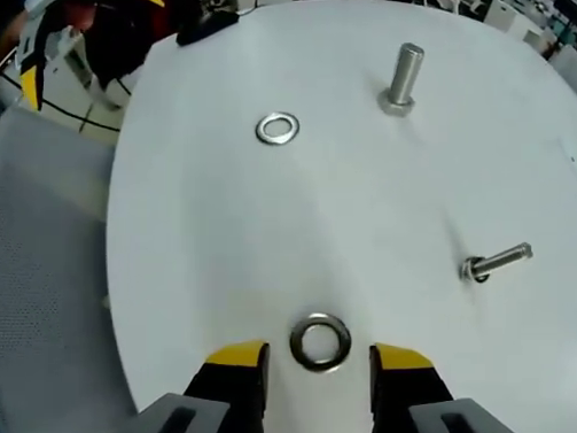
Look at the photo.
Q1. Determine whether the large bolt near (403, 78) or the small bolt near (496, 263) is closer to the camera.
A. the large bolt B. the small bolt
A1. B. the small bolt

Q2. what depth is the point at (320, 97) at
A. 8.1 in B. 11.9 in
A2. A. 8.1 in

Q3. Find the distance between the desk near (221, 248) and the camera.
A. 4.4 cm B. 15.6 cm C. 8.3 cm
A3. B. 15.6 cm

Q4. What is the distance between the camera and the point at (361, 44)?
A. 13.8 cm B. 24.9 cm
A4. B. 24.9 cm

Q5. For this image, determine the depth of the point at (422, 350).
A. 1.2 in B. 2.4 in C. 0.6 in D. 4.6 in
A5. D. 4.6 in

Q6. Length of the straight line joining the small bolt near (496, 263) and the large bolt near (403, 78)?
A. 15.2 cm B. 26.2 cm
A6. A. 15.2 cm

